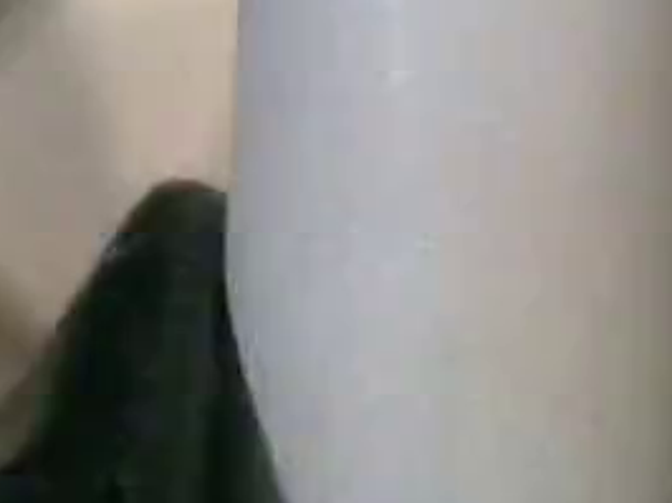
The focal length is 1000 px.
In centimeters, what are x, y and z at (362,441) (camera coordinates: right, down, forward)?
(0.2, 1.4, 7.4)

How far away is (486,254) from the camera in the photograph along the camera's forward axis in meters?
0.07

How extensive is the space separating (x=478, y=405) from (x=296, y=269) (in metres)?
0.02

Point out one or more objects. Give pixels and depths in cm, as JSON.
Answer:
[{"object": "leg", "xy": [473, 127], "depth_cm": 7.1}]

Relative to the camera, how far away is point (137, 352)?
0.07 meters

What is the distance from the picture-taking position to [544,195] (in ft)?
0.24

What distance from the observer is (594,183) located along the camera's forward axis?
7.3 cm

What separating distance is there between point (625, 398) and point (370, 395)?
0.062 ft

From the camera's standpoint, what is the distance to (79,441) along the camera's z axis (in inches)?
2.55

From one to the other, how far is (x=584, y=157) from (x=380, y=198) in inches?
0.60

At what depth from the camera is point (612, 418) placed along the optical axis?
74 millimetres

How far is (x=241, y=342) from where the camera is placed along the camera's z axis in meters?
0.08

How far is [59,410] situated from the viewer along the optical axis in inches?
2.65

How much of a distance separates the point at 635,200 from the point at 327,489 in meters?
0.03

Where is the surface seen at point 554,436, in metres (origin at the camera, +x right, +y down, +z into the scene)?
(0.016, 0.013, 0.073)
